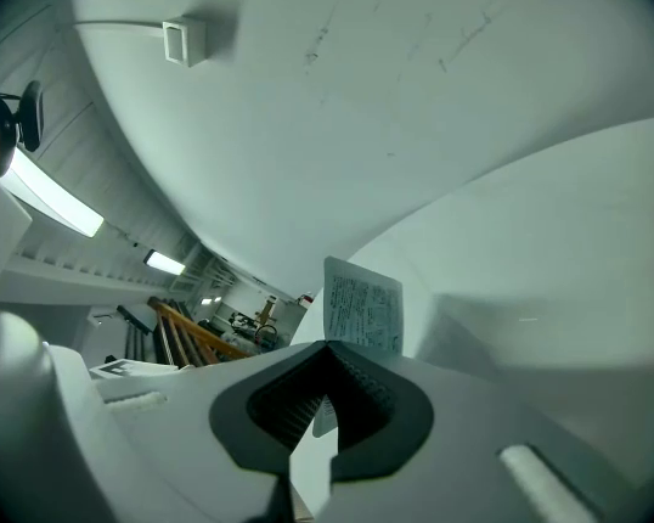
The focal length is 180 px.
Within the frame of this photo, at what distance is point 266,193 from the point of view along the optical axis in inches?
22.31

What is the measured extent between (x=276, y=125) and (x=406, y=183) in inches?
11.04

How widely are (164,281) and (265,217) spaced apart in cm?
321.4

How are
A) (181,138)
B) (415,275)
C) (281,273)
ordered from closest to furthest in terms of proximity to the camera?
(415,275)
(181,138)
(281,273)

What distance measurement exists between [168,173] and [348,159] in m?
1.085

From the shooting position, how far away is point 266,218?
0.735 metres

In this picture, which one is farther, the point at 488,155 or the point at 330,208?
the point at 330,208

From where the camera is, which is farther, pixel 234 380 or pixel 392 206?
pixel 392 206

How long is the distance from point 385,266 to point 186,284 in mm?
4165

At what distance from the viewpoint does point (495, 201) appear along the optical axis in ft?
0.599

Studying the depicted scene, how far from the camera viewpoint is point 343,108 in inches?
9.20

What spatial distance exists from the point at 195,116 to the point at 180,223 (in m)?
2.630

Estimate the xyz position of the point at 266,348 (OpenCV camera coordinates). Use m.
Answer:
(-1.168, 1.695, 3.321)

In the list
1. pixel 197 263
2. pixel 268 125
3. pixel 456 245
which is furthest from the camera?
pixel 197 263

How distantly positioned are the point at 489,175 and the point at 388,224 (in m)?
0.251

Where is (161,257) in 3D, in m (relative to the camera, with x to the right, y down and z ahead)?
(-2.035, -0.031, 1.814)

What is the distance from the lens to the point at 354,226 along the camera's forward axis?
0.518 m

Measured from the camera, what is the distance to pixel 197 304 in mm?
3815

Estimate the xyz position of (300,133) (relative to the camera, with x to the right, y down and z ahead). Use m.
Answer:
(-0.051, -0.247, 0.307)

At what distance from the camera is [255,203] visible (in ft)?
2.180

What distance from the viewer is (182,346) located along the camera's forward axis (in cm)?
169.2

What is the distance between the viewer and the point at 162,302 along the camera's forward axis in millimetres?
2358
